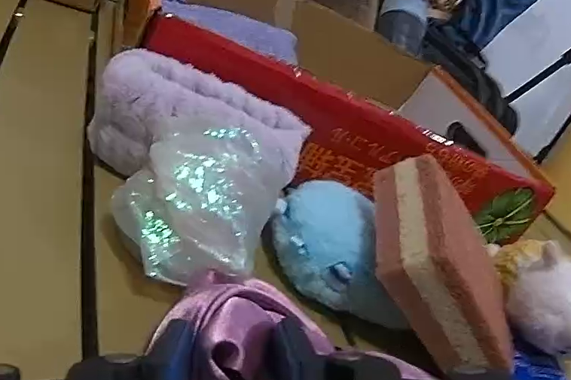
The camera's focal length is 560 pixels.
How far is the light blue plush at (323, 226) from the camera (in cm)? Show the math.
Physical size: about 6.4 cm
Edge pixels: (310, 180), (348, 311)
Apparent size = sqrt((348 - 310)^2 + (311 - 180)^2) = 136 px
Distance = focal length * physical size / apparent size = 560 * 6.4 / 136 = 26.4 cm
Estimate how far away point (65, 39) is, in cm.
36.1
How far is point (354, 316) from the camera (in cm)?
25.7
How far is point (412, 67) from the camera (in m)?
0.550
